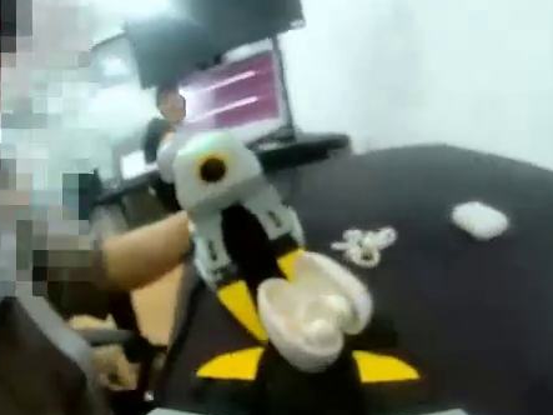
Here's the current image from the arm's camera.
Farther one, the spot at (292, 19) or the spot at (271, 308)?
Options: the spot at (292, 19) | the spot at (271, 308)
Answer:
the spot at (292, 19)
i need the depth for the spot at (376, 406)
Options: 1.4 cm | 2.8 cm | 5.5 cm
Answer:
5.5 cm
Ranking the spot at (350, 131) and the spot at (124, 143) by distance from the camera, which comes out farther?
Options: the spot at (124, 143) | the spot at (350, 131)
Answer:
the spot at (124, 143)
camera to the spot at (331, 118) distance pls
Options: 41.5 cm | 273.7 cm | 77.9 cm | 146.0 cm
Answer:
146.0 cm
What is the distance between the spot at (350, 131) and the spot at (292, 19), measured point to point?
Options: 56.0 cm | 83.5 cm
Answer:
83.5 cm
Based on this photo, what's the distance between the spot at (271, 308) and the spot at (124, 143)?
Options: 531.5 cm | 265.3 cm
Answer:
265.3 cm
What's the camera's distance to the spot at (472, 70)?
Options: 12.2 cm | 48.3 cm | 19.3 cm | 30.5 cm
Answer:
48.3 cm
